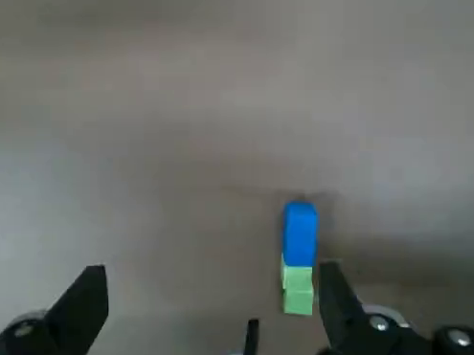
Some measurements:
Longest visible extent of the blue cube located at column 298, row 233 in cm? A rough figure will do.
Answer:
4
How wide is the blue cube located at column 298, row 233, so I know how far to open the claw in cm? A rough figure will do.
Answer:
2
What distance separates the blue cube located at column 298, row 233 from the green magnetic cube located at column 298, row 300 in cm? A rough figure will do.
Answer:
5
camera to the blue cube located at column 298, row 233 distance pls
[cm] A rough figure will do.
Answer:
24
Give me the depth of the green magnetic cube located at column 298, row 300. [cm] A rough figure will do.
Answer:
26
